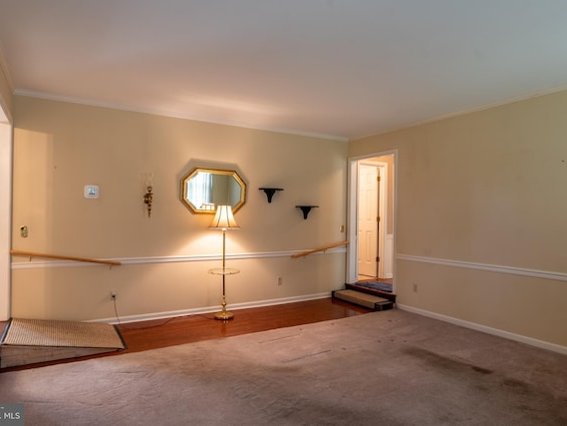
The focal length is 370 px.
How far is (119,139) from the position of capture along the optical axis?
425cm

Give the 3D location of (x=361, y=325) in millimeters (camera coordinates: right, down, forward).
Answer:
(909, 1321, 4393)

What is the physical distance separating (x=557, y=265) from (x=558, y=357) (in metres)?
0.85

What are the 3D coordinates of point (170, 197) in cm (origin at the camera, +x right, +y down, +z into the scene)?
(-139, -20, 457)

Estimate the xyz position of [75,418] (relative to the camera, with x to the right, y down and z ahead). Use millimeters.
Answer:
(-1307, 1287, 2301)

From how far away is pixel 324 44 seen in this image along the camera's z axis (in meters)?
2.74

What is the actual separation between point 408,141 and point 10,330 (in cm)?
500

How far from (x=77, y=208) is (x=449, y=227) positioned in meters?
4.34

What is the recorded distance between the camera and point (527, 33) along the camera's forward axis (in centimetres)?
260

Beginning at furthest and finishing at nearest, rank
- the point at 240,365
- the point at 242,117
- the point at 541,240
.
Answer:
the point at 242,117 > the point at 541,240 > the point at 240,365

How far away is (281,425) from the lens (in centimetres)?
229

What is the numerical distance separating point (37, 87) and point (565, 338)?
18.7ft

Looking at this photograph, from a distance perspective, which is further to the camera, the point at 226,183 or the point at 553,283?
the point at 226,183

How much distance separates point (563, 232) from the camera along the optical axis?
11.9ft

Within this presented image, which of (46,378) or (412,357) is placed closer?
(46,378)

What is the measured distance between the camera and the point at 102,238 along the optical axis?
4159 mm

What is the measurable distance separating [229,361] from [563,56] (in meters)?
3.69

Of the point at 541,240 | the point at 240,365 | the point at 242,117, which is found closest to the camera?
the point at 240,365

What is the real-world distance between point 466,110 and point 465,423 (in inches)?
133

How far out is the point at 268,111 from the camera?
4481 millimetres

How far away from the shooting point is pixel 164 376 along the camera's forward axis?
2.91 m

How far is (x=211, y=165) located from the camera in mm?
4848
